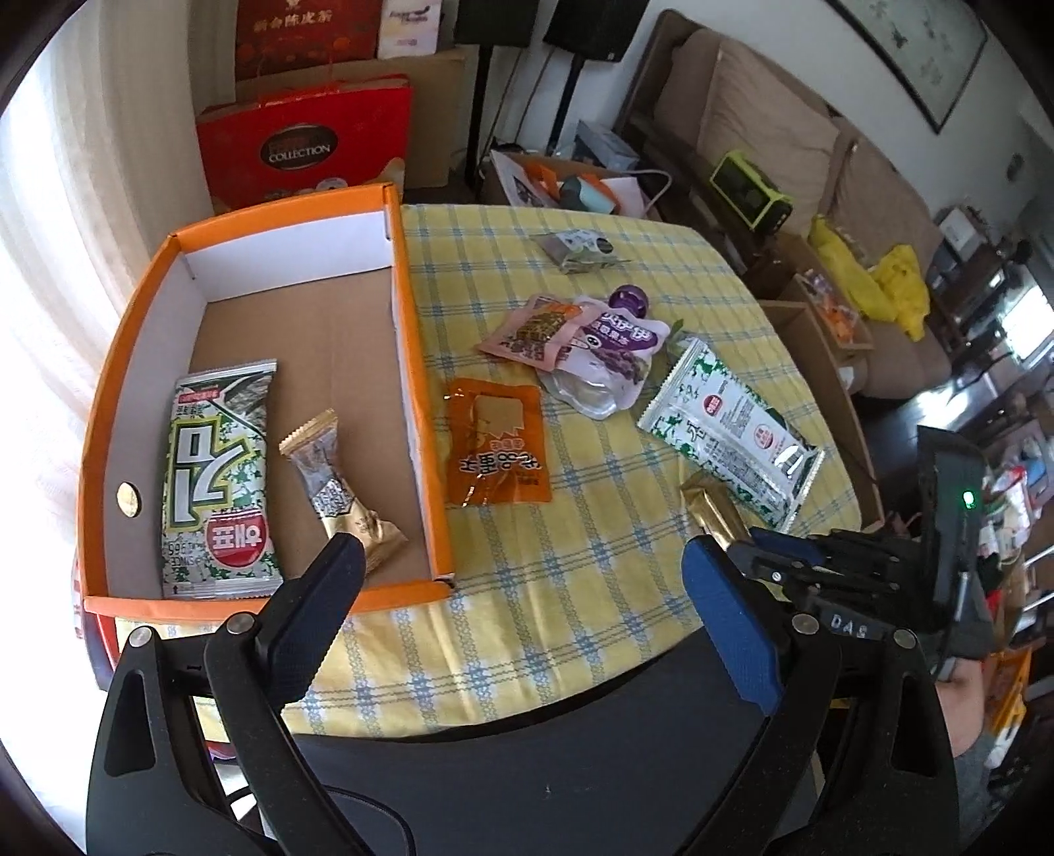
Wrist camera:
Prompt: If the arm picks up objects in order from the right of the image to the left, which does it grab first, the green-white packet at (x=218, y=475) or the small grey packet at (x=580, y=247)?
Response: the small grey packet

Prompt: Which half of a non-mirrored copy of this photo contains the green-white packet at (x=218, y=475), left or right?
Response: left

Prompt: To push the gold candy at (x=336, y=488) away from the purple pouch, should I put my hand on the right or left side of the gold candy at (x=336, y=488), as seen from the camera?
Response: right

Prompt: To put the gold candy at (x=336, y=488) dead centre, is aiming the camera a bit more to the right the correct fix?
Response: no

Prompt: If objects in the photo were listed from top to bottom, which of the small grey packet at (x=580, y=247) or the gold candy at (x=336, y=488) would come later?
Response: the gold candy

